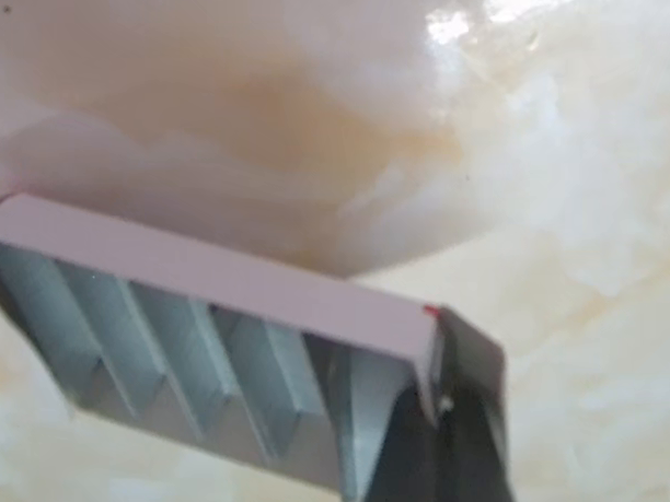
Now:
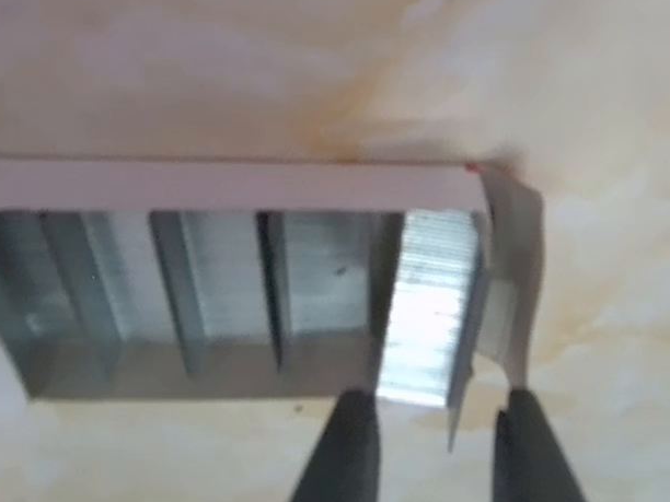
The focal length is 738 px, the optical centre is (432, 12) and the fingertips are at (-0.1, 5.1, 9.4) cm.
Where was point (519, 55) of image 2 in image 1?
[417, 242]
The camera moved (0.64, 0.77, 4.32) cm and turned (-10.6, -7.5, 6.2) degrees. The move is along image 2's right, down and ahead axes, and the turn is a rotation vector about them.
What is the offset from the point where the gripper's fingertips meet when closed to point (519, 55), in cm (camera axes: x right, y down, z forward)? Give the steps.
Match in image 1: (417, 242)
Lens distortion: small, but non-square pixels can throw off triangulation
Estimated depth ≈ 8.8 cm
Right of the camera = (x - centre x) * depth / focal length = (519 - 432) * 8.8 / 738 = 1.0 cm
Down from the camera = (y - centre y) * depth / focal length = (55 - 12) * 8.8 / 738 = 0.5 cm
From the fingertips = (right, down, depth) - fingertips = (1.0, 0.5, 8.8) - (-0.1, 5.1, 9.4) = (1.1, -4.6, -0.6) cm
If I closed now, would that point be between the fingertips? no
